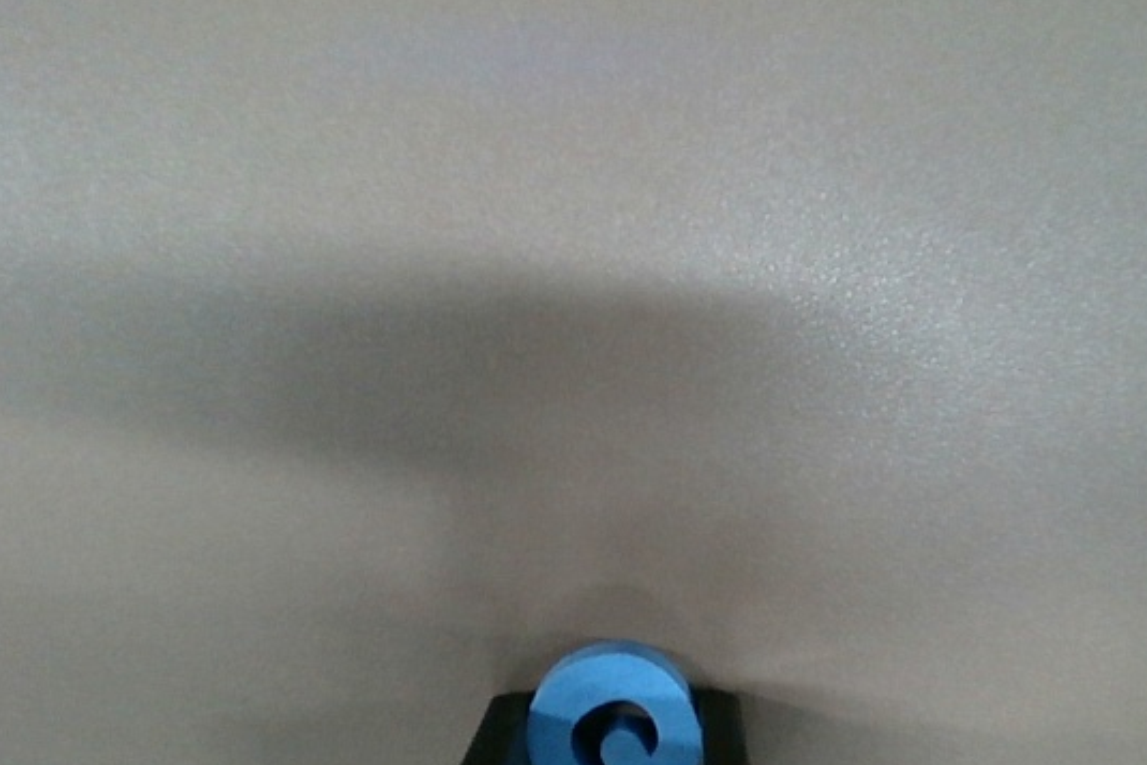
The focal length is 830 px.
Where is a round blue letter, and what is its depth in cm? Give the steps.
Location: (609, 733)
Edge pixels: (529, 753), (694, 707)
Span in the image = √((694 - 529)² + (753 - 707)²) = 171 px
True span ≈ 3.0 cm
Distance = focal length × true span / span in the image = 830 × 3.0 / 171 = 14.6 cm
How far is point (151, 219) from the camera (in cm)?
14.5
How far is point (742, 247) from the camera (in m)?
0.145
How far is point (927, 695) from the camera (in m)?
0.154
